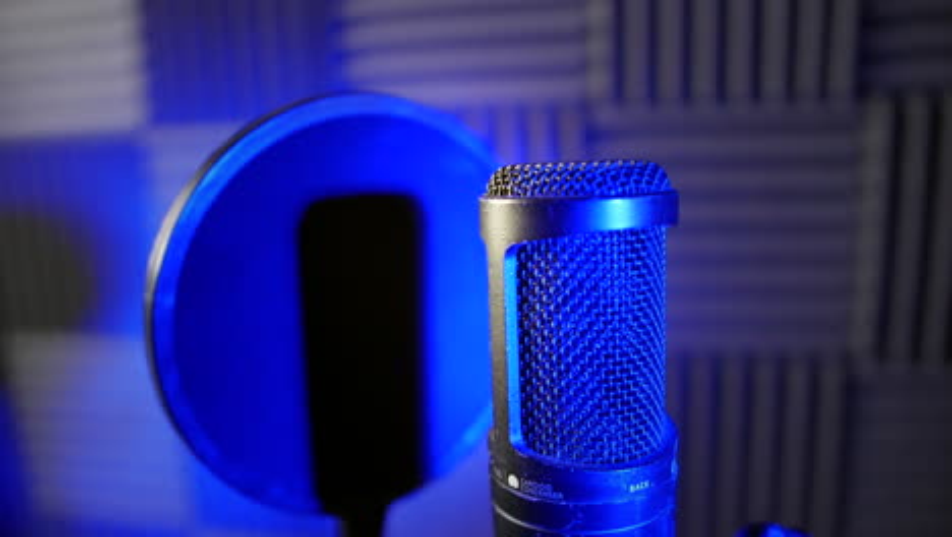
Taking its longest dimension, the metal mesh seen at 590,320 measures about 3.2in.
Comparing the pop filter seen at 326,306 and the metal mesh seen at 590,320, the smaller distance from the camera belongs to the metal mesh.
Edge to edge, the pop filter seen at 326,306 spans 6.0in.
